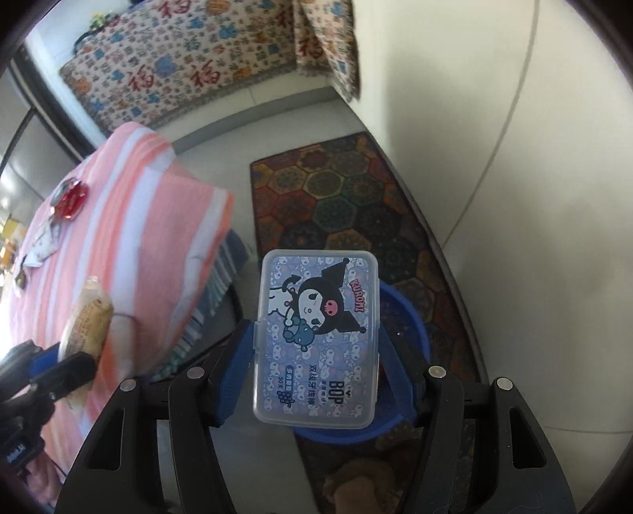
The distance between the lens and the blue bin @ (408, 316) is 33.8 cm.
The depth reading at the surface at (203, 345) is 58.4 cm.
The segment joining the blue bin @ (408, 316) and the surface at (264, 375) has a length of 28.6 cm.
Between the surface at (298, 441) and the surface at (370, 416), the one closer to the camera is the surface at (370, 416).
